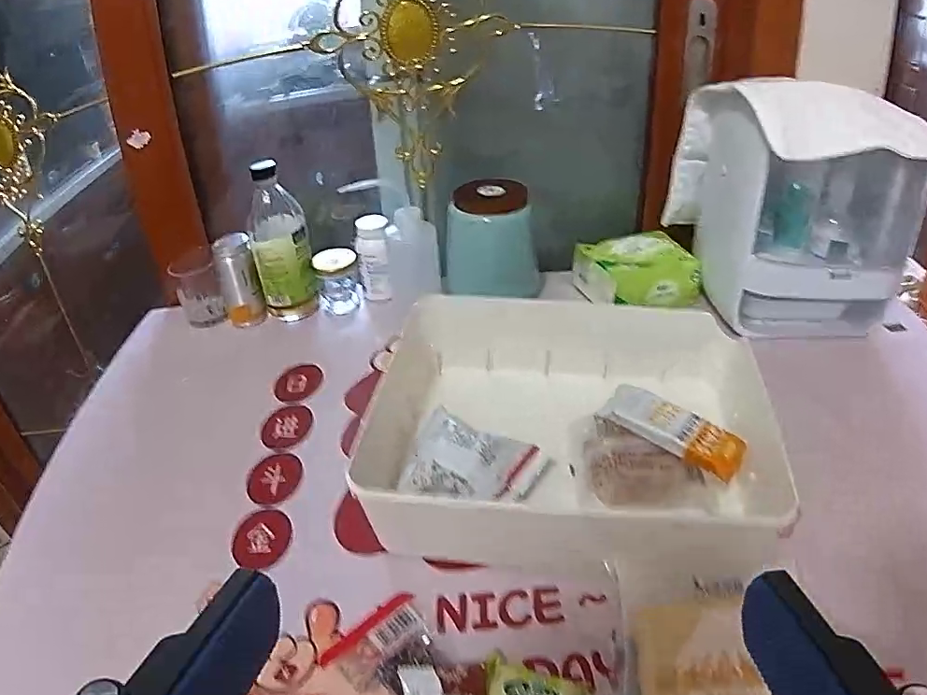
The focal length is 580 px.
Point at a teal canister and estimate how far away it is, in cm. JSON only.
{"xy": [489, 231], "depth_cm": 61.2}
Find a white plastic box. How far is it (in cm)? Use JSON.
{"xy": [525, 370], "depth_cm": 58.6}
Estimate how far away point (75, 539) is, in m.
0.433
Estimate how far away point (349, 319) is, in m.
0.679
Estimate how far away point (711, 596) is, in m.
0.362
